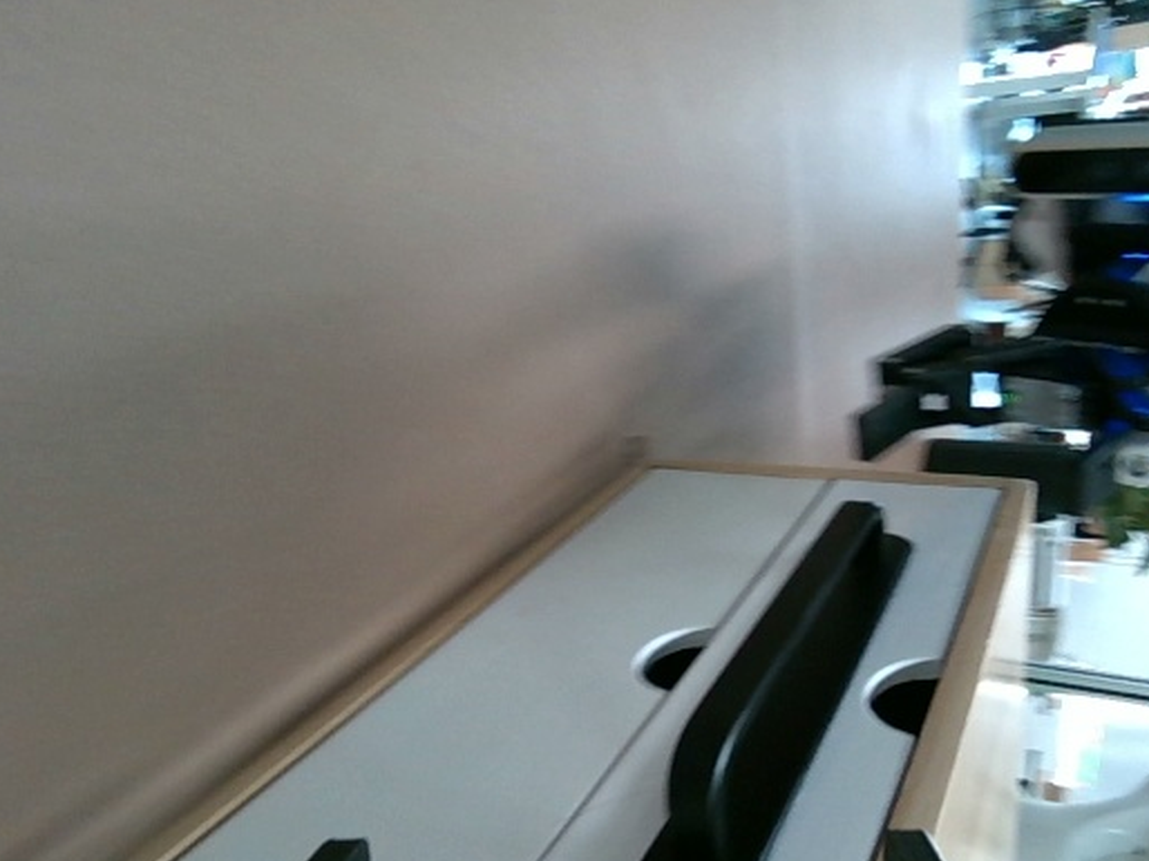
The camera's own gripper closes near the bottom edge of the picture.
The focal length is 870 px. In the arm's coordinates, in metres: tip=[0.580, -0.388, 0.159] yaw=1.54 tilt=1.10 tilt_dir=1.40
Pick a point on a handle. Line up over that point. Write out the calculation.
Handle: at (781, 694)
Where the gripper would land: (134, 703)
Gap right in the picture ≈ 0.102 m
Gap up in the picture ≈ -0.010 m
Picture right, in the arm's axes = (cos(yaw), sin(yaw)) = (cos(1.54), sin(1.54)) = (0.031, 1.000)
Picture up, in the arm's axes = (-sin(yaw), cos(yaw)) = (-1.000, 0.031)
Move = gap right × picture right + gap up × picture up = 0.102 × (0.031, 1.000) + (-0.010) × (-1.000, 0.031) = (0.013, 0.102) m
Goal = tip + move = (0.580, -0.388) + (0.013, 0.102) = (0.593, -0.286) m
Distance to move = √(0.013² + 0.102²) = 0.103 m
Lined up to begin with (within 0.02 m)? 0.103 ≥ 0.02, so no
